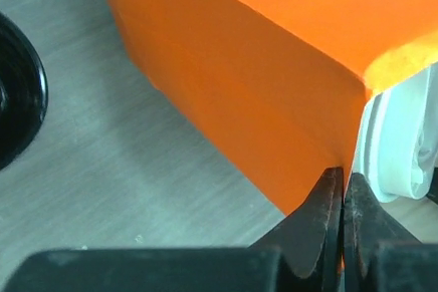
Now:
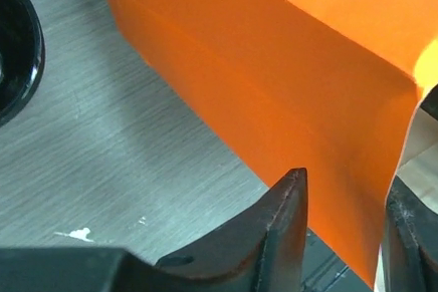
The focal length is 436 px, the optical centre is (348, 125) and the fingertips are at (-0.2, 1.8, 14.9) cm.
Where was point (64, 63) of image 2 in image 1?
[64, 89]
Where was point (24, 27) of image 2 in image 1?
[23, 58]
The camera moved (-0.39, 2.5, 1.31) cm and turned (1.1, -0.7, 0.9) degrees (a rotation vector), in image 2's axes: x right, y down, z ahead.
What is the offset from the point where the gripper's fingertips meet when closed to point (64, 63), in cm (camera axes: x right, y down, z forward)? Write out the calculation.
In image 1: (64, 89)
Lens distortion: small
Without the rotation = (64, 89) rotated by (-1.1, 0.7, -0.9) degrees = (71, 102)
Disparity in y = 102 - 63 = 39 px
Pixels from centre = 102 - 125 = -23 px
Depth = (focal length × move down - pixels from centre × move ahead) / disparity = (436 × 2.5 - (-23) × 1.31) / 39 = (1090 - (-30.13)) / 39 = 1120.13 / 39 = 28.7 cm
Right of the camera ≈ -18.9 cm
Down from the camera ≈ -4.1 cm
Offset = (right, down, depth) - fingertips = (-18.9, -4.1, 28.7) - (-0.2, 1.8, 14.9) = (-18.7, -5.9, 13.8) cm
Between the fingers? no
